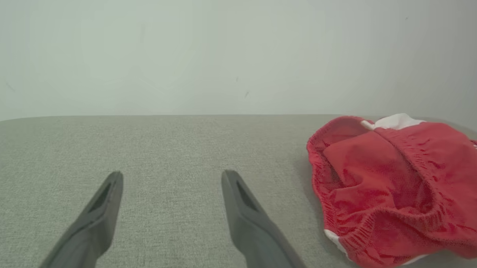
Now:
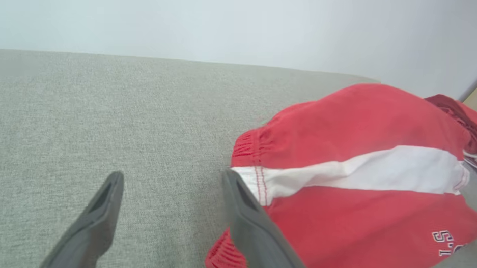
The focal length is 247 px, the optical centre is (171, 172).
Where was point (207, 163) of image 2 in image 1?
[284, 194]
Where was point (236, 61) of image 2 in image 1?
[293, 111]
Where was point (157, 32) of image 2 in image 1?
[221, 93]
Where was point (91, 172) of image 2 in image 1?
[196, 199]
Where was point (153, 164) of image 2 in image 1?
hidden
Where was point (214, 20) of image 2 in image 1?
[271, 79]
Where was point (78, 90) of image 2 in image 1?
[174, 143]
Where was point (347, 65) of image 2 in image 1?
[408, 107]
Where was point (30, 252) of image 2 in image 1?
[165, 250]
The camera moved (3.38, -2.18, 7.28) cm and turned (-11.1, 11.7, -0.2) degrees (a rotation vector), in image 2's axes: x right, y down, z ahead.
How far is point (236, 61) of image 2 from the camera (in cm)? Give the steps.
Same point in image 1: (293, 111)
Lens distortion: small
Corrected for the turn = (293, 111) rotated by (11.1, -11.7, 0.2) degrees = (241, 64)
Shift in x = 241 - 236 = 5 px, too small to triangulate
Depth ~ 60.7 cm
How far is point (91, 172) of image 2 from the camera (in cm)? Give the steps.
Same point in image 1: (196, 199)
Lens distortion: small
Corrected for the turn = (196, 199) rotated by (11.1, -11.7, 0.2) degrees = (145, 151)
Shift in x = 145 - 91 = 54 px
Pixels from centre = 145 - 171 = -26 px
Depth = (focal length * move right - pixels from centre * move ahead) / shift = (247 * 3.38 - (-26) * 7.28) / 54 = (834.86 - (-189.28)) / 54 = 1024.14 / 54 = 19.0 cm
